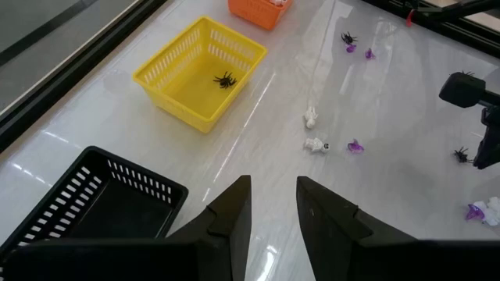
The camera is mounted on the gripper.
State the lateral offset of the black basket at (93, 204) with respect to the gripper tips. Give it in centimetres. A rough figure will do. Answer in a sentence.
The off-center distance of the black basket at (93, 204) from the gripper centerline is 18 centimetres left.
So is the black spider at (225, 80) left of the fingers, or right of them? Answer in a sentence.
Relative to my fingers, the black spider at (225, 80) is on my left.
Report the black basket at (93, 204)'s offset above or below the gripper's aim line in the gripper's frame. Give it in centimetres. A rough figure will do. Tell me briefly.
The gripper should go 10 centimetres down.
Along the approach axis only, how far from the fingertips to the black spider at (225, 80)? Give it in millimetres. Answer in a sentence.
Moving straight along its axis, the tool tip reaches the level of the black spider at (225, 80) after 296 millimetres.
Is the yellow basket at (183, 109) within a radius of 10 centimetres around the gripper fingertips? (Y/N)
N.
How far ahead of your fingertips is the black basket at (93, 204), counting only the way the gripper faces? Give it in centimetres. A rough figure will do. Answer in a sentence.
Along where the gripper points, the separation between its tips and the black basket at (93, 204) is 13 centimetres.
